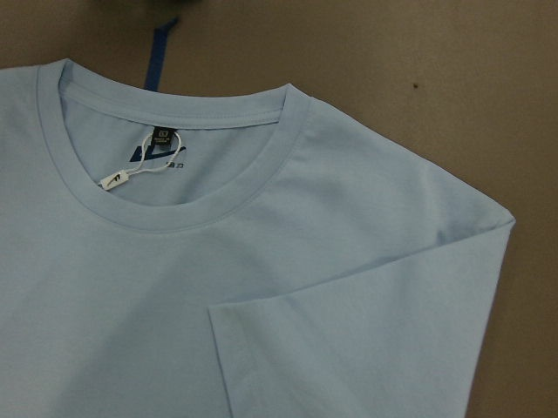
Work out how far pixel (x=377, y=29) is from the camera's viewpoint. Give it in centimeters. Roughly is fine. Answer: 29
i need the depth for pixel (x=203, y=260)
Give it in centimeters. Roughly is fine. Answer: 27
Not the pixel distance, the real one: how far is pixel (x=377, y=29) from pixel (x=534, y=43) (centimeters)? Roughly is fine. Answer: 11
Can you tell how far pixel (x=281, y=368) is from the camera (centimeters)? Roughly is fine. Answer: 26
